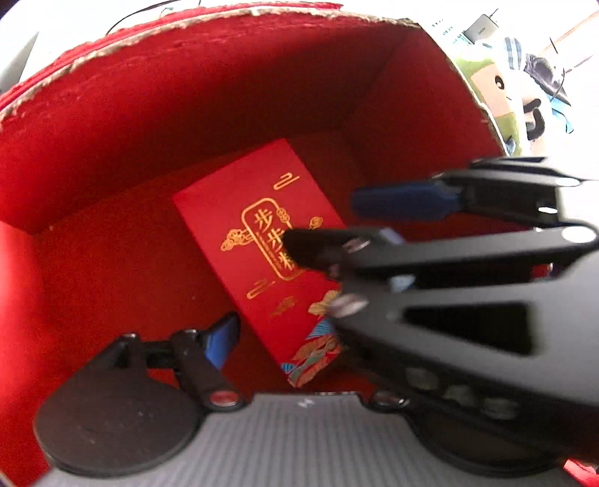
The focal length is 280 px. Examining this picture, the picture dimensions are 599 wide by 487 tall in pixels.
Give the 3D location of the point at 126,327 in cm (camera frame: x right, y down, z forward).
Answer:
(-12.5, 5.4, 15.5)

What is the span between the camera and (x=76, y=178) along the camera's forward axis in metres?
0.122

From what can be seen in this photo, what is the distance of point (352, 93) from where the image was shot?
169 mm

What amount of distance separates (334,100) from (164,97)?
0.113 meters

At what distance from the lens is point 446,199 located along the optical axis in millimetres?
95

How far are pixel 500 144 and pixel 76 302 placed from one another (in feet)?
0.918

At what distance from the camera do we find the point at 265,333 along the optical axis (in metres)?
0.130

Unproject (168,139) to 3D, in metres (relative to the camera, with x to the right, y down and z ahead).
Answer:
(-0.082, -0.064, 0.139)

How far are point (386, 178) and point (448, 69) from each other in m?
0.098

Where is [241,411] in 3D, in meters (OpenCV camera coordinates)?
(-0.015, 0.037, 0.055)

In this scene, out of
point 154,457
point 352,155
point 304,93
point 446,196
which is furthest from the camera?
point 352,155

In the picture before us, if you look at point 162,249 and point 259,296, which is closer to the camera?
point 259,296

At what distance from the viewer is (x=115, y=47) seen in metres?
0.063

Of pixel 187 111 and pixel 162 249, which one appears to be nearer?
pixel 187 111

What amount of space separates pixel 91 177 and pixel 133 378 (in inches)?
5.45

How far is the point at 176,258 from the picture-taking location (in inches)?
6.83

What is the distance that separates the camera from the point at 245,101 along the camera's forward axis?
0.455 feet

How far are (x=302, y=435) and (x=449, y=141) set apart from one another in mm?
155

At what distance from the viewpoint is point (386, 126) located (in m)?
0.176

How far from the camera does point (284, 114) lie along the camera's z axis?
16.8 cm

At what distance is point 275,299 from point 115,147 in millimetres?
123

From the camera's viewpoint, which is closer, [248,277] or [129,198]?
[248,277]

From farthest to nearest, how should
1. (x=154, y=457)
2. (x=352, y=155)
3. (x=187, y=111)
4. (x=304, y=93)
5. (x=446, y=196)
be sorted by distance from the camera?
(x=352, y=155) → (x=304, y=93) → (x=187, y=111) → (x=446, y=196) → (x=154, y=457)
